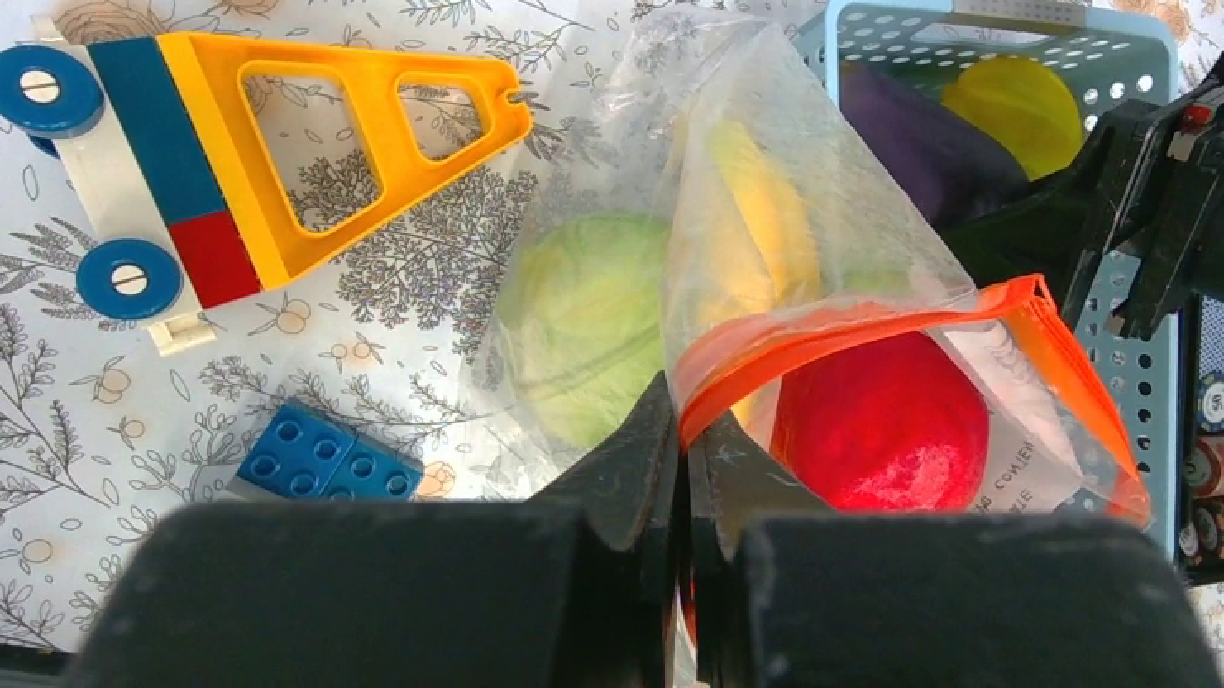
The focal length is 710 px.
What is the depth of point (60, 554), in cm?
27.4
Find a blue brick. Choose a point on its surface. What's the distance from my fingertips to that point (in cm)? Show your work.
Where the fingertips would meet: pixel (684, 388), depth ≈ 14.9 cm
Blue brick: pixel (128, 60), depth ≈ 24.0 cm
Ahead = object depth - fingertip depth = 24.0 - 14.9 = 9.1 cm
Right of the fingertips ≈ -19.1 cm
Down from the fingertips ≈ -10.0 cm
Straight-line distance = sqrt(ahead^2 + right^2 + down^2) = sqrt(9.1^2 + (-19.1)^2 + (-10.0)^2) = 23.4 cm
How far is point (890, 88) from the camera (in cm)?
34.0
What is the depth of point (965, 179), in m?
0.342
